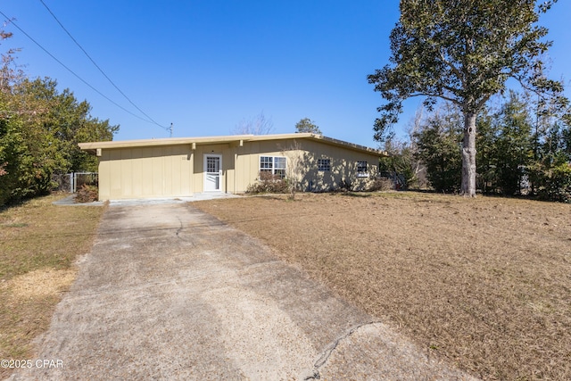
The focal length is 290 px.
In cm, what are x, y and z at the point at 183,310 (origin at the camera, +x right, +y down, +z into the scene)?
(-101, 119, 289)

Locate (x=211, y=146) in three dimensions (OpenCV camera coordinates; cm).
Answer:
(-367, -216, 1448)

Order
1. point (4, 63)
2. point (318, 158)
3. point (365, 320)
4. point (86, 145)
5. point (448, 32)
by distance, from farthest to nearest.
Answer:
1. point (318, 158)
2. point (448, 32)
3. point (86, 145)
4. point (4, 63)
5. point (365, 320)

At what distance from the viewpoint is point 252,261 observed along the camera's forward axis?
14.5 feet

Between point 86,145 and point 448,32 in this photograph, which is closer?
point 86,145

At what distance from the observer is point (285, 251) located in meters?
4.93

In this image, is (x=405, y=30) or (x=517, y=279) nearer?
(x=517, y=279)

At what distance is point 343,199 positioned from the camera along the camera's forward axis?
43.3ft

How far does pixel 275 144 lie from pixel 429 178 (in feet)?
34.3

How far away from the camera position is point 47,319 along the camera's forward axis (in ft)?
8.78

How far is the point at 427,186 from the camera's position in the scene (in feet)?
68.5

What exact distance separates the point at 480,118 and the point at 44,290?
20.8m

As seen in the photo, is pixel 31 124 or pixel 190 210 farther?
pixel 31 124

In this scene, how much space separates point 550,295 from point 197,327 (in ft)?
12.1

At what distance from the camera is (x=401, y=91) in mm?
14953

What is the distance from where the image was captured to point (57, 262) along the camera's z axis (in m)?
4.21

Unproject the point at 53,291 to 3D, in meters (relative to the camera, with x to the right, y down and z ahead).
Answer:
(-2.59, 1.12, 3.27)

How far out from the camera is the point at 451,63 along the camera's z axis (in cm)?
1410

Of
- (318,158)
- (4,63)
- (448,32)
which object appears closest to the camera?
(4,63)

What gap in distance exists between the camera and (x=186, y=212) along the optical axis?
904 cm

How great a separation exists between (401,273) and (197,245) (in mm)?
3405

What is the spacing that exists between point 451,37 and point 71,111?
84.2ft

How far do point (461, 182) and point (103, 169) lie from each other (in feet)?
57.6
